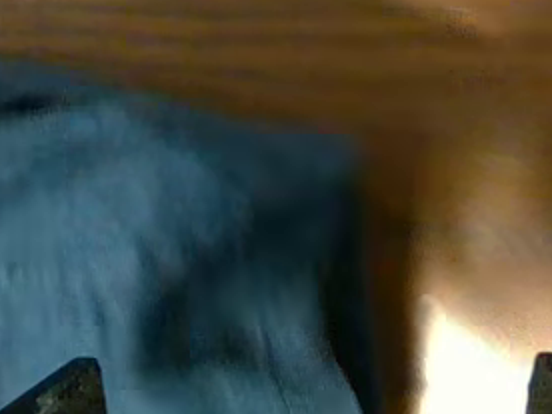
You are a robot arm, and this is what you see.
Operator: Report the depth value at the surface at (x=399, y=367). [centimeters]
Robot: 12.3
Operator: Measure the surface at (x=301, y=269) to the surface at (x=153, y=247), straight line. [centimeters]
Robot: 3.5
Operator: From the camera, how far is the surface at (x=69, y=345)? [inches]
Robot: 6.3
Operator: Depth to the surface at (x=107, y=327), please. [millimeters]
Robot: 153
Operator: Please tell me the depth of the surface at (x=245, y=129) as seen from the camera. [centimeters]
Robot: 13.3
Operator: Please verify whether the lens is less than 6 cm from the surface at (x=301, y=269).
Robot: No.
